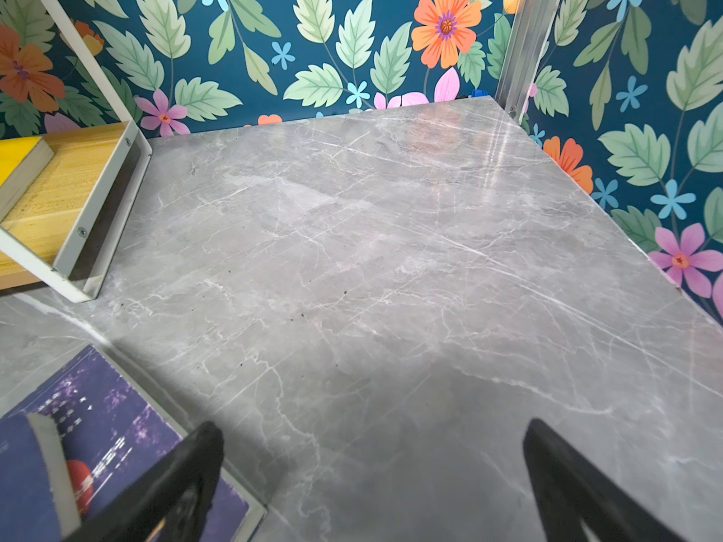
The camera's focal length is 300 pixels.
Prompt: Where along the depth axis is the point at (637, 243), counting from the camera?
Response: 29.4 cm

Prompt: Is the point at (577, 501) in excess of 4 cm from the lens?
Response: Yes

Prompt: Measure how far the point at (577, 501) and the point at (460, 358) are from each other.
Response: 12.3 cm

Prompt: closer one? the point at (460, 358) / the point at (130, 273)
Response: The point at (460, 358)

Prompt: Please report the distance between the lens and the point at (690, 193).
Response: 24.5 cm

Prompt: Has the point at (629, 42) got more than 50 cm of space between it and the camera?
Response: No

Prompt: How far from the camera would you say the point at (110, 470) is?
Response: 14.6 cm

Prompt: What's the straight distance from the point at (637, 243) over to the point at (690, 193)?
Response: 6.1 cm

